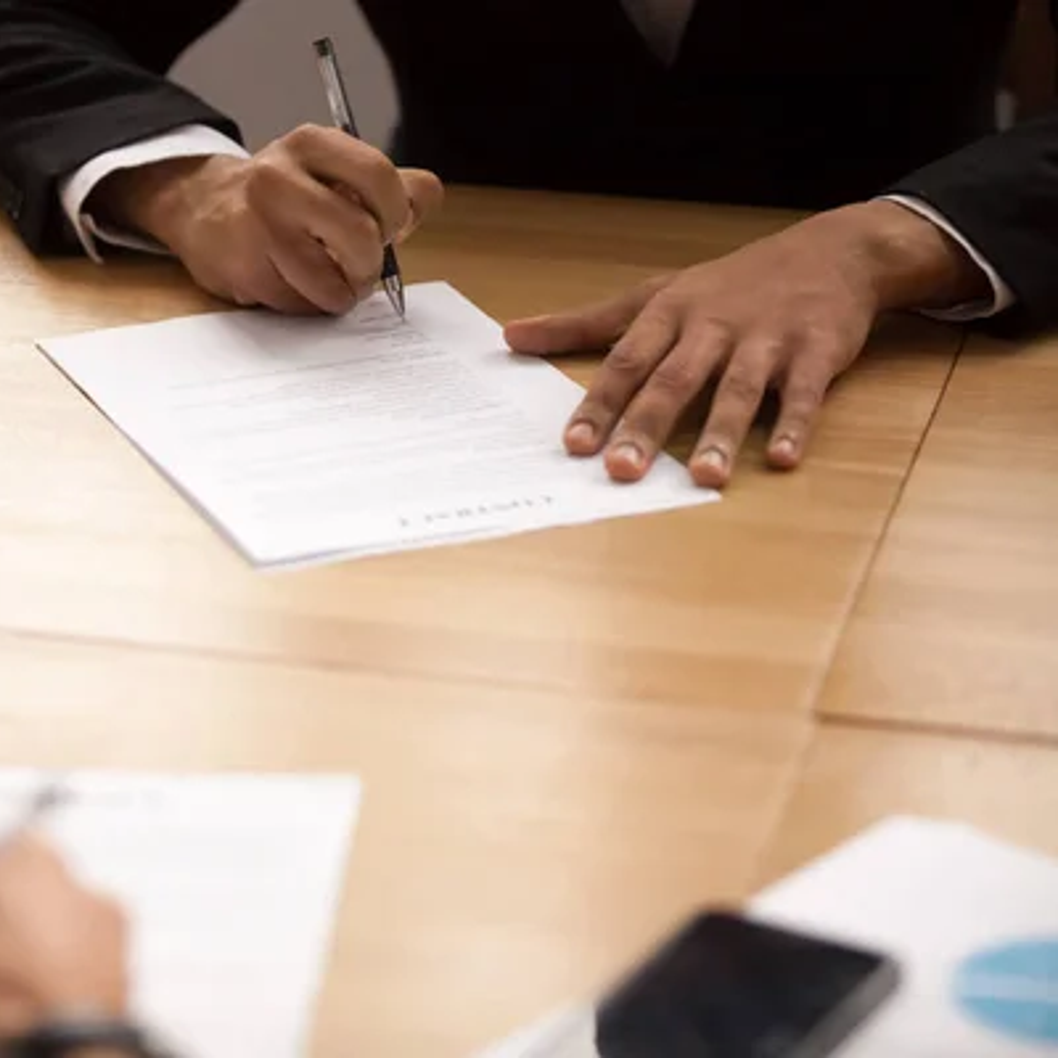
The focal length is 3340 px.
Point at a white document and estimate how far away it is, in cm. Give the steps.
Position in the image: (355, 427)
Edges: (43, 347), (715, 495)
Apparent size = √((715 - 43)² + (495 - 347)²) = 688 px
True size ≈ 31.1 cm
Depth = focal length × true size / apparent size = 3340 × 31.1 / 688 = 151.0 cm
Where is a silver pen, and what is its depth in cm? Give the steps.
Position in the image: (353, 130)
Edges: (321, 40), (403, 316)
Apparent size = √((403 - 321)² + (316 - 40)²) = 288 px
True size ≈ 14.4 cm
Depth = focal length × true size / apparent size = 3340 × 14.4 / 288 = 167.0 cm
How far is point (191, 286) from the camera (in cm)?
169.7
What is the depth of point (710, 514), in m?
1.443
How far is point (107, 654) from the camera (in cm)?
132.1
